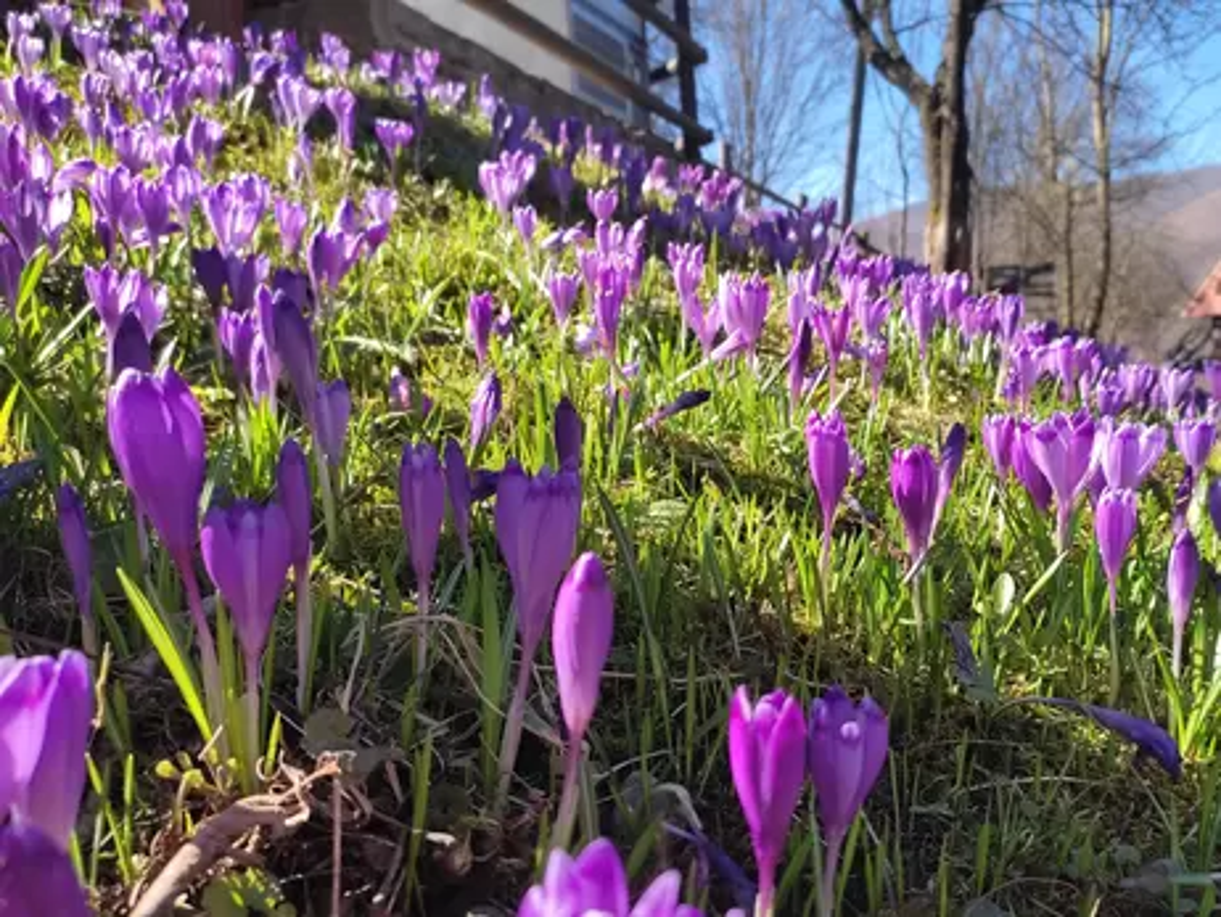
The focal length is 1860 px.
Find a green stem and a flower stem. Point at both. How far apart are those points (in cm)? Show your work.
Green stem: at (514, 733), depth ≈ 45.2 cm
Flower stem: at (204, 651), depth ≈ 43.1 cm
Offset in the image plane ≈ 7.4 cm
Depth offset = 45.2 - 43.1 = 2.1 cm
Straight-line distance = √(offset in the image plane² + depth offset²) = √(7.4² + 2.1²) = 7.7 cm
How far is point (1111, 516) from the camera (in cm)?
56.8
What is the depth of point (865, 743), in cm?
39.0
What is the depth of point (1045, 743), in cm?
57.1
